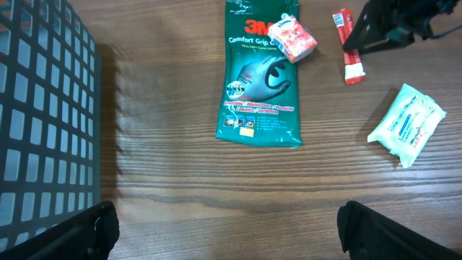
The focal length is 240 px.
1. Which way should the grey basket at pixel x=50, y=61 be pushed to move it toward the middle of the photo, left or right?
right
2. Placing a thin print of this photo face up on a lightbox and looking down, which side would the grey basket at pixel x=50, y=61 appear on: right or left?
left
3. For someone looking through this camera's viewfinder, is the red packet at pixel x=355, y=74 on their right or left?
right
